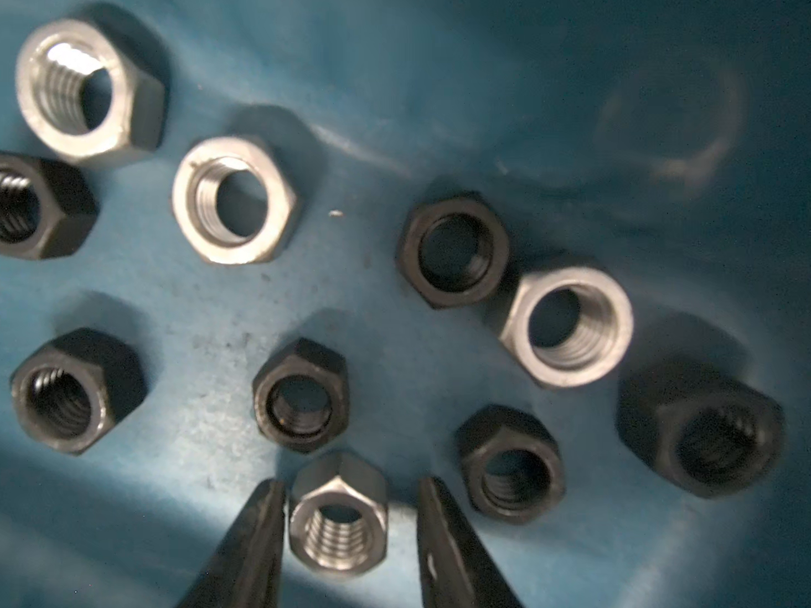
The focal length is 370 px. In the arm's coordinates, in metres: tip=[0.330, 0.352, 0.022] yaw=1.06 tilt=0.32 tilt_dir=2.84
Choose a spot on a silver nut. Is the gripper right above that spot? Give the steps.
Silver nut: at (339, 521)
Spot straight below the gripper: (353, 500)
Error right in the picture ≈ -0.004 m
Error up in the picture ≈ -0.007 m
Picture right, in the arm's axes = (cos(yaw), sin(yaw)) = (cos(1.06), sin(1.06)) = (0.489, 0.872)
Picture up, in the arm's axes = (-sin(yaw), cos(yaw)) = (-0.872, 0.489)
Move = error right × picture right + error up × picture up = -0.004 × (0.489, 0.872) + (-0.007) × (-0.872, 0.489) = (0.004, -0.007) m
Target = tip + move = (0.330, 0.352) + (0.004, -0.007) = (0.334, 0.345) m
Distance to move = √(0.004² + (-0.007)²) = 0.008 m
Lined up (within 0.02 m)? 0.008 < 0.02, so yes
